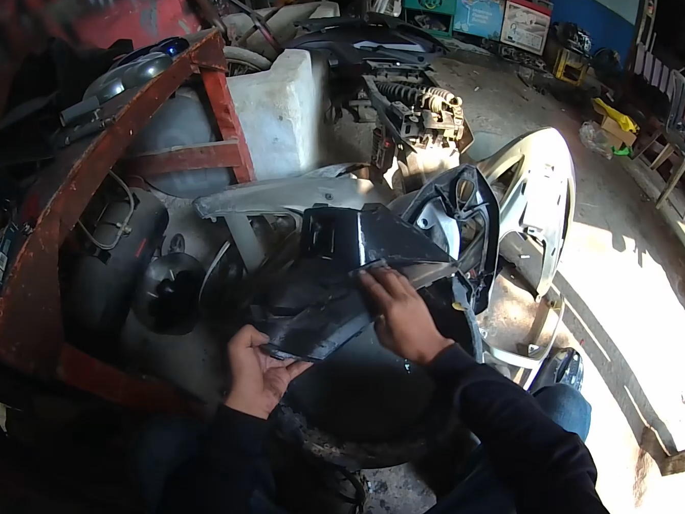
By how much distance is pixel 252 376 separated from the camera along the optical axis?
1.048 ft

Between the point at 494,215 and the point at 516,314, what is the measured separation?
37.3 cm

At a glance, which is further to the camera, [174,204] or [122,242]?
[174,204]

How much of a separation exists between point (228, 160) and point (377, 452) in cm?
88.4

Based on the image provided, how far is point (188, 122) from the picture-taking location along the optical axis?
0.854m

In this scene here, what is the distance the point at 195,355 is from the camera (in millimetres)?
791

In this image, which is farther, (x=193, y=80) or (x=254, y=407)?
(x=193, y=80)

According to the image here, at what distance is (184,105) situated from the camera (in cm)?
80.8

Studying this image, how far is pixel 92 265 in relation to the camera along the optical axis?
25.31 inches

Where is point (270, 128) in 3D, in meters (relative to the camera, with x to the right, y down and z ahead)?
(-0.207, -0.392, 0.880)

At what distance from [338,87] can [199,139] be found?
806 millimetres

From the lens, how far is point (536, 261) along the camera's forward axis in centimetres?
98.7

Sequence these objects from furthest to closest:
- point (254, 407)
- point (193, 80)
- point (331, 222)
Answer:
point (193, 80)
point (331, 222)
point (254, 407)

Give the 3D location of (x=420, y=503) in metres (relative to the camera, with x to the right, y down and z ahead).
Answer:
(0.222, 0.615, 0.604)

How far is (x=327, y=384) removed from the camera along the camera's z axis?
2.379ft

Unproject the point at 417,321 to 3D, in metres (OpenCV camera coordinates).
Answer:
(0.101, 0.085, 0.410)

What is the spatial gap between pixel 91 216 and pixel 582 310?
5.267 ft

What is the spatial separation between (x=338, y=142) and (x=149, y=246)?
34.26 inches

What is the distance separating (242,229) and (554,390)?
724 mm

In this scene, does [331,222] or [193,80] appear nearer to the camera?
[331,222]

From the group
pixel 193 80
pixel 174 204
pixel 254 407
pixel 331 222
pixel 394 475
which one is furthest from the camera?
pixel 174 204

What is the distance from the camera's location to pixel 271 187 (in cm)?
81.1

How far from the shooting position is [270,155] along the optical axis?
3.178 ft
